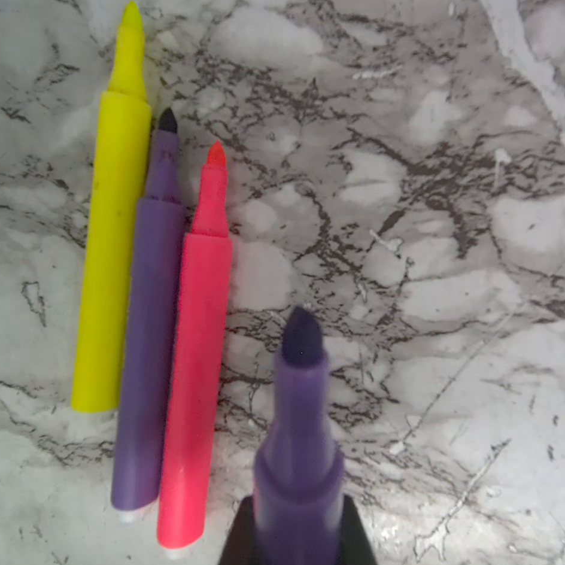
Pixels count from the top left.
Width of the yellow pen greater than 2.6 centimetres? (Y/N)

N

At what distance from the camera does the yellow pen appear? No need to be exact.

Its depth is about 12 centimetres.

